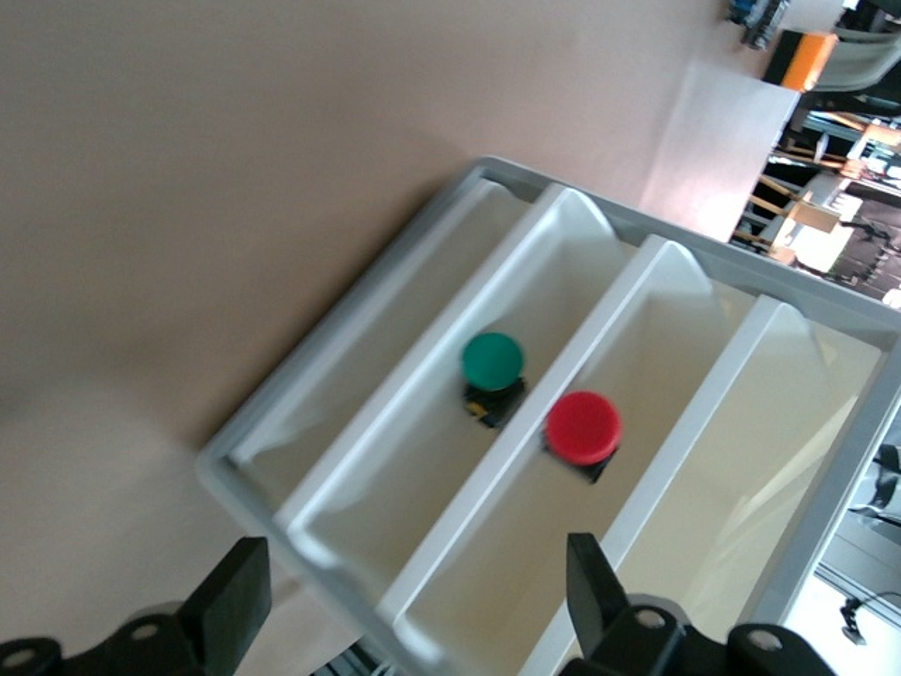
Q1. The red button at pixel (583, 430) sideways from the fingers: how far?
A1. 7.7 centimeters to the right

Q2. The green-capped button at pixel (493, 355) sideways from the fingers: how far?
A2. 3.3 centimeters to the right

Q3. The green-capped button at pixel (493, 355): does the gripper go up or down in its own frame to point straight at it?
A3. up

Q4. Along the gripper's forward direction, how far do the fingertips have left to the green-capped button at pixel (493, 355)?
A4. ~17.2 centimeters

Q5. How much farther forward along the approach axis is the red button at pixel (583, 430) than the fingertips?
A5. ~12.0 centimeters

